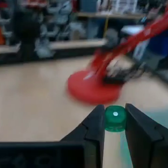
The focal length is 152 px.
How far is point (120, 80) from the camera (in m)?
0.38
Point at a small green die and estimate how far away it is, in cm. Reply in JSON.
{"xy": [113, 118], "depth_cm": 9.4}
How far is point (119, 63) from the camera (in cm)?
56.5
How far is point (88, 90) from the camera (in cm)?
36.1
